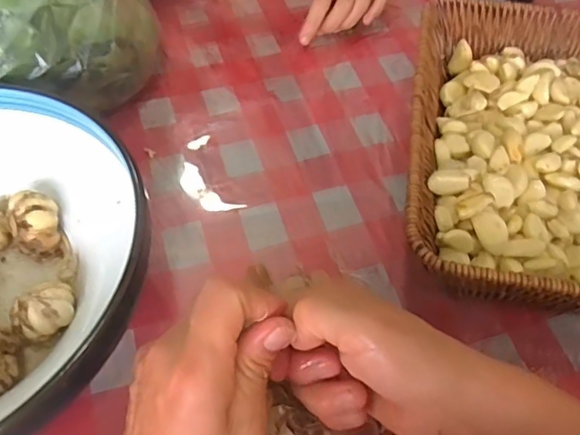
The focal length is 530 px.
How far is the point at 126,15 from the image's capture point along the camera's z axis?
1.491 ft

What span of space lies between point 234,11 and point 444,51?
23.8 cm

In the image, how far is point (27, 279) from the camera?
0.37 m

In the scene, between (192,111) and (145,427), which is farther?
(192,111)

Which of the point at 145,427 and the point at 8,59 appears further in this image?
the point at 8,59

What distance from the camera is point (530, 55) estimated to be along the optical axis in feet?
1.57

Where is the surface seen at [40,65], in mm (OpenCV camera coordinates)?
(-181, -111, 398)

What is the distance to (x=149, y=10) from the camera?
49.0cm

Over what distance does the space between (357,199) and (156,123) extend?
7.58 inches

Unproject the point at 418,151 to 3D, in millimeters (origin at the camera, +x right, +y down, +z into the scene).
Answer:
(86, -44, 351)

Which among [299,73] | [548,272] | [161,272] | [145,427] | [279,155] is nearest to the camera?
[145,427]

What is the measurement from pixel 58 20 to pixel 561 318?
1.391 ft

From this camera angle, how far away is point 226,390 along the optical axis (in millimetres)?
230

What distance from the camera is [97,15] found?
16.47 inches

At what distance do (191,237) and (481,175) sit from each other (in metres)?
0.21

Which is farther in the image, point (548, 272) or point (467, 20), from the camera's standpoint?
point (467, 20)

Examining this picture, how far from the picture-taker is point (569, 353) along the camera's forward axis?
0.34m

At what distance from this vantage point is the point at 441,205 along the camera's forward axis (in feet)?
1.16

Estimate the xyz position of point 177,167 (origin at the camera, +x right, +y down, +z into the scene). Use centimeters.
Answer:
(-9.2, -4.1, 44.2)

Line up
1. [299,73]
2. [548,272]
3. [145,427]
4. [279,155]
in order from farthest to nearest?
[299,73]
[279,155]
[548,272]
[145,427]

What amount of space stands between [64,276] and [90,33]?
0.19m

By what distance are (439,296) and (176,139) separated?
25.4 centimetres

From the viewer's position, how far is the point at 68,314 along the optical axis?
0.33 m
